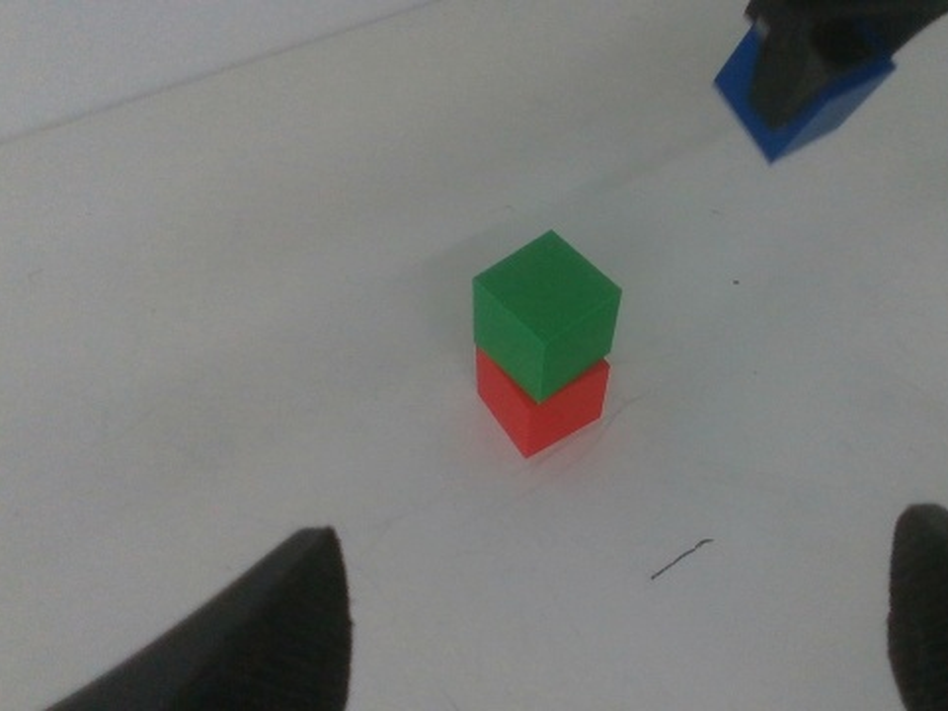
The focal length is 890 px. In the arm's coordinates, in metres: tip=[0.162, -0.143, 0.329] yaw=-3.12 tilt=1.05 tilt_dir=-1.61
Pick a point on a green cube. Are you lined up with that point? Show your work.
Green cube: at (548, 299)
Going straight down, the gripper lands: below the picture
Gap right in the picture ≈ -0.009 m
Gap up in the picture ≈ 0.225 m
Picture right, in the arm's axes = (cos(yaw), sin(yaw)) = (cos(-3.12), sin(-3.12)) = (-1.000, -0.022)
Picture up, in the arm's axes = (-sin(yaw), cos(yaw)) = (0.022, -1.000)
Move = gap right × picture right + gap up × picture up = -0.009 × (-1.000, -0.022) + 0.225 × (0.022, -1.000) = (0.014, -0.225) m
New position = tip + move = (0.162, -0.143) + (0.014, -0.225) = (0.176, -0.368) m
Distance to move = √(0.014² + (-0.225)²) = 0.225 m
Lined up (within 0.02 m)? 0.225 ≥ 0.02, so no
